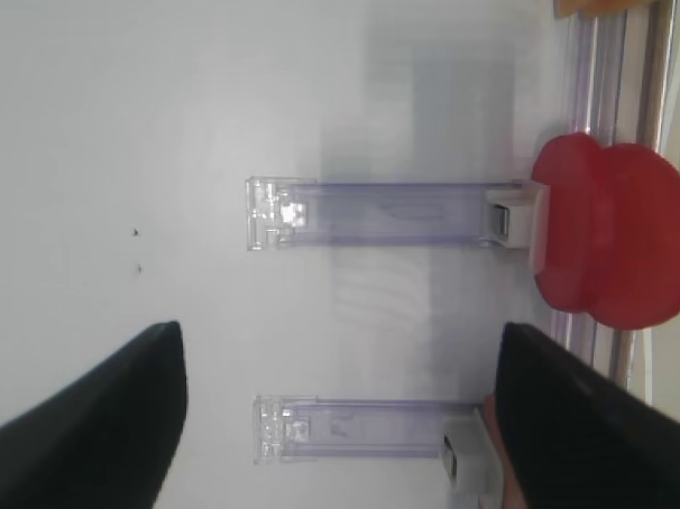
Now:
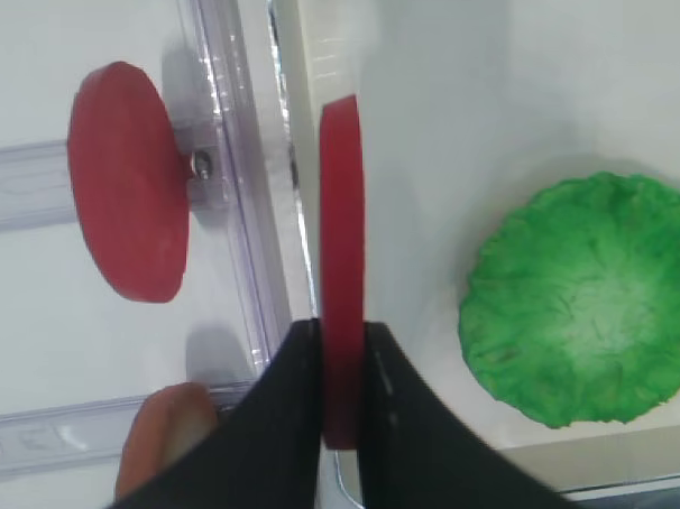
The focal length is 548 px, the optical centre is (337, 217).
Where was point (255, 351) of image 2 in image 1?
hidden
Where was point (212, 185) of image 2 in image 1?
hidden
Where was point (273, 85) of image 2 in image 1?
hidden
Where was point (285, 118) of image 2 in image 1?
hidden
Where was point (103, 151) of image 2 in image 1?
[597, 192]
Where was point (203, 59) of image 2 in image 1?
hidden
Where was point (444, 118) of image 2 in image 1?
out of view
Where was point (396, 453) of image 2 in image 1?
on the gripper
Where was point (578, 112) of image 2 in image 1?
out of view
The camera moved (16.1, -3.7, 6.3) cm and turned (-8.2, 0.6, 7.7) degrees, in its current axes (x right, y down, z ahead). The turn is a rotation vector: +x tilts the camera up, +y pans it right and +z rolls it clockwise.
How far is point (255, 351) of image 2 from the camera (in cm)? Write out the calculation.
Match in image 1: hidden, so can't triangulate
Estimated depth ~ 26.4 cm
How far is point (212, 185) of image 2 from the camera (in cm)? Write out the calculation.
Match in image 1: hidden, so can't triangulate
Estimated depth ~ 23.3 cm
